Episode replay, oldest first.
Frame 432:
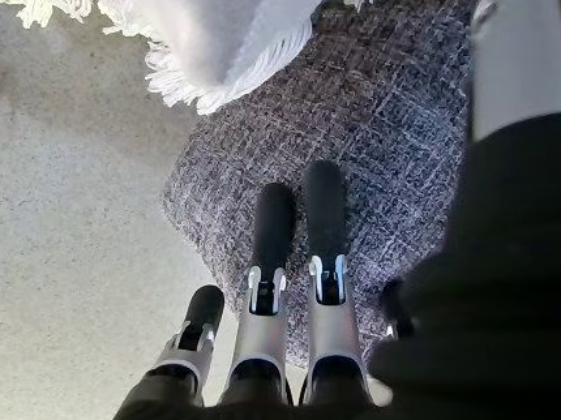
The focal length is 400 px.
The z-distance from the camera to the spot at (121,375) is 22 in.
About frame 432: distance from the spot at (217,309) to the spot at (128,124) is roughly 14 in
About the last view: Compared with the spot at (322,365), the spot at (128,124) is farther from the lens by 13 in.
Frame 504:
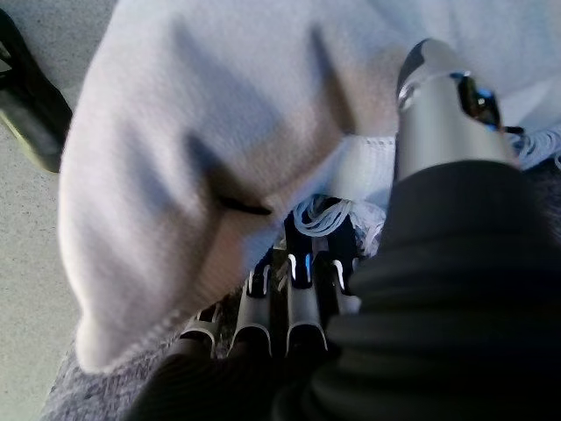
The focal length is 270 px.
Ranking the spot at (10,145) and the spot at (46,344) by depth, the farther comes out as the spot at (46,344).
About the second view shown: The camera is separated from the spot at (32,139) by 13 in.
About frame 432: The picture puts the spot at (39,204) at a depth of 17 in.
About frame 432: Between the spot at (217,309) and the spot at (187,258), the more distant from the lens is the spot at (187,258).
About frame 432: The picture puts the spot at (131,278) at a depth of 20 in.
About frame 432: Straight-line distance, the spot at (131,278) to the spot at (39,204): 5 in.
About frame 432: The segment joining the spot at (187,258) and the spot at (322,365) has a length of 18 in.
